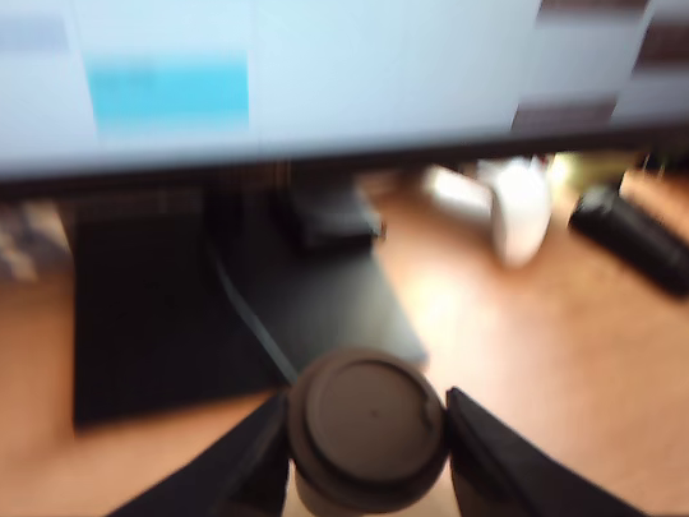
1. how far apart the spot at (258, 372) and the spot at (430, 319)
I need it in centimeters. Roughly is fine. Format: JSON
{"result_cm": 10}
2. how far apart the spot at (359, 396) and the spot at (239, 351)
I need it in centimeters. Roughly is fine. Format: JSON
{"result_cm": 18}
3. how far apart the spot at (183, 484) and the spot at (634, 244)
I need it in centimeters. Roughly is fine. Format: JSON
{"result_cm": 36}
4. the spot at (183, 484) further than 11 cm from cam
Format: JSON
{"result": false}
